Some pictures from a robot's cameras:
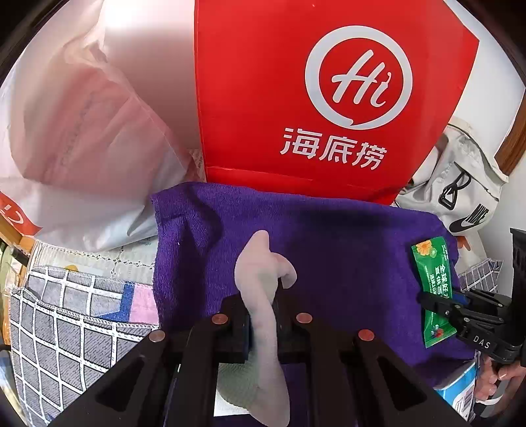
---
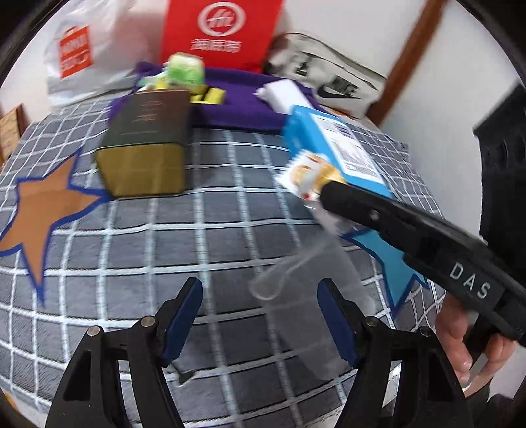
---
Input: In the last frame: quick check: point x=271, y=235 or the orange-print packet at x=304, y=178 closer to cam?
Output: the orange-print packet at x=304, y=178
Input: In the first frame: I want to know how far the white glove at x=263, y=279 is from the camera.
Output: 9.3 centimeters
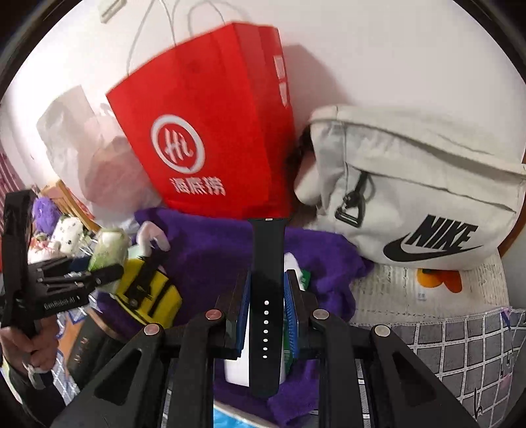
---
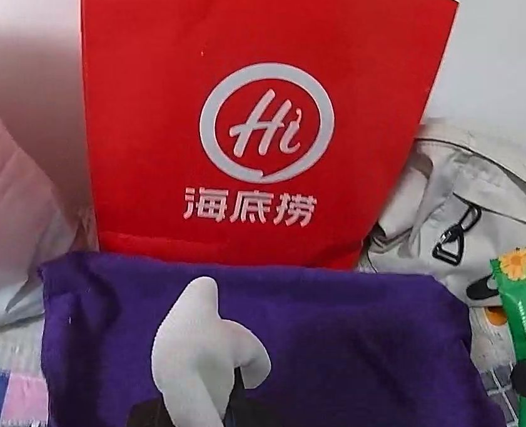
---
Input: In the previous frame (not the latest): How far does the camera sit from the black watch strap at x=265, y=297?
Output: 10.8 centimeters
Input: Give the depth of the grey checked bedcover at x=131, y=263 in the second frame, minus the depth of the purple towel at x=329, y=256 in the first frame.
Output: -6.1 centimeters
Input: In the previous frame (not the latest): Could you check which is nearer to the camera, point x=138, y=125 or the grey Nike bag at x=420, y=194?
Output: the grey Nike bag at x=420, y=194
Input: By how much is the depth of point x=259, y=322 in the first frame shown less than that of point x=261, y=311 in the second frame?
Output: 6.7 centimeters
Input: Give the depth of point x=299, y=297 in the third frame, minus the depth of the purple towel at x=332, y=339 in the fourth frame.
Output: -22.1 centimeters
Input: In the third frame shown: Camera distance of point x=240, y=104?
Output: 16.5 centimeters
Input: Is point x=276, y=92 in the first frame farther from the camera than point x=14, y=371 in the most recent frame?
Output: nope
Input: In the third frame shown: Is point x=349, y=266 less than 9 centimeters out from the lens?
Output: nope
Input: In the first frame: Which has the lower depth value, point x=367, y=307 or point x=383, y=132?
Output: point x=383, y=132
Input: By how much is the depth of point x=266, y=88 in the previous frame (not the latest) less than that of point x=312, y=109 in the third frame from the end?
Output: 6.1 centimeters
